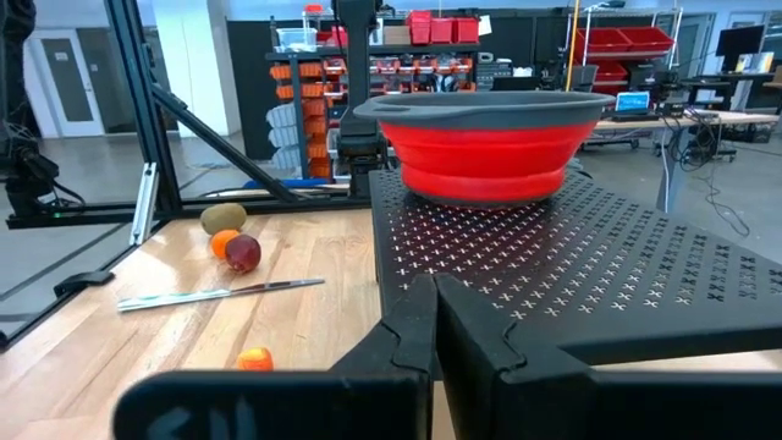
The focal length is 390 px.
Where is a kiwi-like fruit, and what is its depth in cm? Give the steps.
Location: (224, 215)
Opposite edges: (201, 221), (246, 213)
Apparent size = sqrt((246 - 201)^2 + (221 - 213)^2) = 46 px
Actual size ≈ 7.0 cm
Depth = focal length * actual size / apparent size = 390 * 7.0 / 46 = 59.3 cm
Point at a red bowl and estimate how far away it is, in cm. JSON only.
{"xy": [486, 144], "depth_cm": 26.5}
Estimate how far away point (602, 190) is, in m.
0.351
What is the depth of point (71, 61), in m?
4.933
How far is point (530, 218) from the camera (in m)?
0.293
